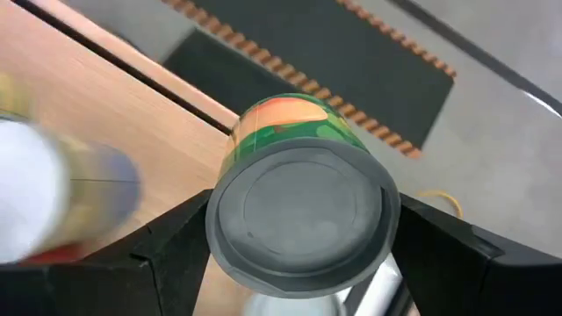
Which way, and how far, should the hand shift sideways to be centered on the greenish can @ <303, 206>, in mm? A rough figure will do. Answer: left 3 millimeters
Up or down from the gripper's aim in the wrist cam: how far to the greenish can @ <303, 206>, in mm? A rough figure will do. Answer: up 7 millimeters
